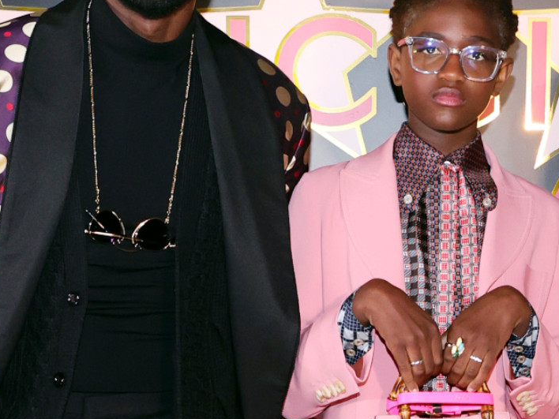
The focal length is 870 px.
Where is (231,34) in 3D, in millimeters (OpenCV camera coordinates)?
(-166, -620, 3088)

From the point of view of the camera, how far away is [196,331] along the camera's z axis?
7.27 ft

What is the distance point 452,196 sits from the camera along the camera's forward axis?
226cm

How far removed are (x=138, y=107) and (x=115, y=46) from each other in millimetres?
174

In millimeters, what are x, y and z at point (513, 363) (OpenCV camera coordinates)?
(577, 380, 2119)

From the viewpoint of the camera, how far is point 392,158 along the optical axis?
2.35 meters

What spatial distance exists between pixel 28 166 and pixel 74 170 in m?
0.13

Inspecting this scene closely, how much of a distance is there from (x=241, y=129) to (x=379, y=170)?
0.38 m

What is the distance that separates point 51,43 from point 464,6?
1057 mm

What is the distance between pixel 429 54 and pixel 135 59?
2.54 ft

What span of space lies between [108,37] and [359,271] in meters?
0.89

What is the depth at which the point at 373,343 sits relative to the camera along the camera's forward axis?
7.23 feet

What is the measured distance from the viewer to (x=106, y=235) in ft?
7.15

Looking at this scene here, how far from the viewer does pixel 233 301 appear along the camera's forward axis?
89.9 inches

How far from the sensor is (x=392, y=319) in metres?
1.97

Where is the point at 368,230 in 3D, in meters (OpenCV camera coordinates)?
(0.23, 0.06, 2.26)

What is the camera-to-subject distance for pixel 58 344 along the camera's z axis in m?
2.12

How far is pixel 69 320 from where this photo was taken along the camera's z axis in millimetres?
2120
